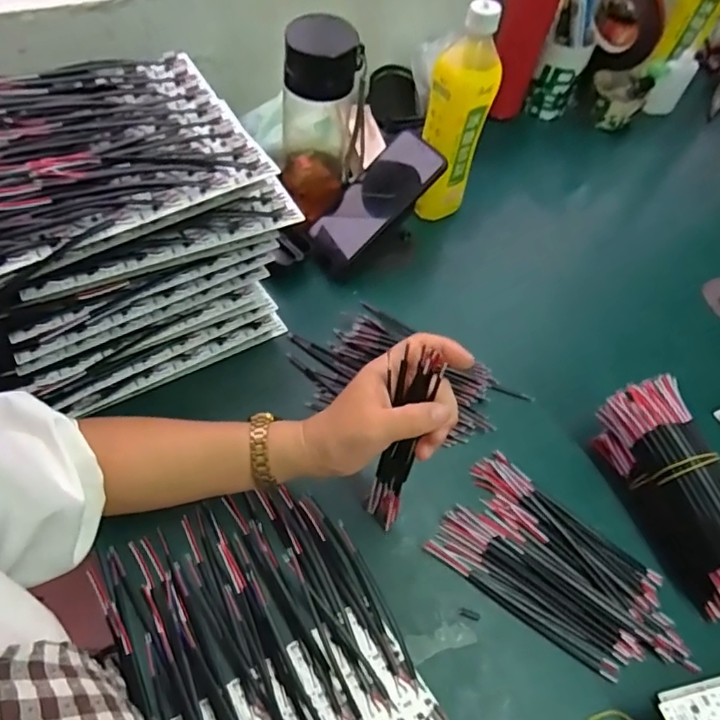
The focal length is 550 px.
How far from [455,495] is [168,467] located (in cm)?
26.0

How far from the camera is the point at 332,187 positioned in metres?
0.699

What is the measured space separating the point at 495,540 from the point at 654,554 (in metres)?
0.152

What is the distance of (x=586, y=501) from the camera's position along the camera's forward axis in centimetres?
53.2

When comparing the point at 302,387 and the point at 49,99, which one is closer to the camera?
the point at 49,99

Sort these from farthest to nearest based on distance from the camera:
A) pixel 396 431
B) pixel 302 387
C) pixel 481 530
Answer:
pixel 302 387 > pixel 481 530 > pixel 396 431

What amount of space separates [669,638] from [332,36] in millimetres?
615

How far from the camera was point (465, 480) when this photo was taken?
51.9 cm

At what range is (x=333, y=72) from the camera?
587 mm

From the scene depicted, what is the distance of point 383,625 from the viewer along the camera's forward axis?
42.0cm

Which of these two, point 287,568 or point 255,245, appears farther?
point 255,245

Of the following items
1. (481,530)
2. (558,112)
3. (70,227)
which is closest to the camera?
(70,227)

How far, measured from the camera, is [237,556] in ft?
1.435

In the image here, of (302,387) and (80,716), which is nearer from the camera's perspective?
(80,716)

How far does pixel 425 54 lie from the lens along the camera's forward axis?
792 millimetres

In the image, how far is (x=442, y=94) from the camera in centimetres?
64.6

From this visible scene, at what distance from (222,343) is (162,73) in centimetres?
26.0

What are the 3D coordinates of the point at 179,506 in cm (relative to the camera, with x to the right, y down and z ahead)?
(-15.3, 12.5, 44.2)

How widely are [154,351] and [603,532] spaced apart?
455 mm

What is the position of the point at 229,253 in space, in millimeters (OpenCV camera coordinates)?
(-118, -90, 503)

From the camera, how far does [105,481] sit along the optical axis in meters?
0.398

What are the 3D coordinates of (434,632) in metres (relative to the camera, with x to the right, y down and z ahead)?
(0.060, 0.222, 0.426)

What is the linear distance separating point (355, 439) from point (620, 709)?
0.294 m
